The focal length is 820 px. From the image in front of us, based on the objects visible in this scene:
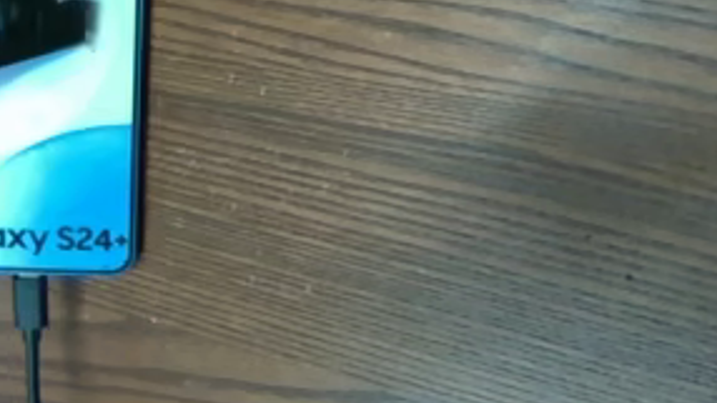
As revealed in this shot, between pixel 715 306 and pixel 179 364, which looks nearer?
pixel 715 306

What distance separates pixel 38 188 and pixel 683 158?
0.220 metres

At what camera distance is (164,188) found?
298 mm

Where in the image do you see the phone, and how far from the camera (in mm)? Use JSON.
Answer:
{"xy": [26, 106], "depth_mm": 292}

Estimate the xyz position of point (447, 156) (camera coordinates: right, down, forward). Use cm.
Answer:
(2.8, -1.4, 25.3)

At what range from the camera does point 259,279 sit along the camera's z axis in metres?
0.290

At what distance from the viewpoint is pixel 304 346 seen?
289 millimetres

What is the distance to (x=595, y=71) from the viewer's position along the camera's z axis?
0.229 m

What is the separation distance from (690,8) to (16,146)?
22.9 cm

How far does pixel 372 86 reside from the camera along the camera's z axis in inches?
10.14

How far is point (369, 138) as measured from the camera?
10.32 inches

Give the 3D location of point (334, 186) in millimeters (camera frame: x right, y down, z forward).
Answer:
(-7, -5, 271)

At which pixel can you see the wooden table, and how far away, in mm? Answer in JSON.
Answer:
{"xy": [658, 106], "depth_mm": 225}

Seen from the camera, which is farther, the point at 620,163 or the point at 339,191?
the point at 339,191

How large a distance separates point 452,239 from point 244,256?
78mm

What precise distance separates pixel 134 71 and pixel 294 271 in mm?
89

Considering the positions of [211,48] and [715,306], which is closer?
[715,306]

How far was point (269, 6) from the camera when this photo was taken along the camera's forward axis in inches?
10.44

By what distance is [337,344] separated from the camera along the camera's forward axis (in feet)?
0.931
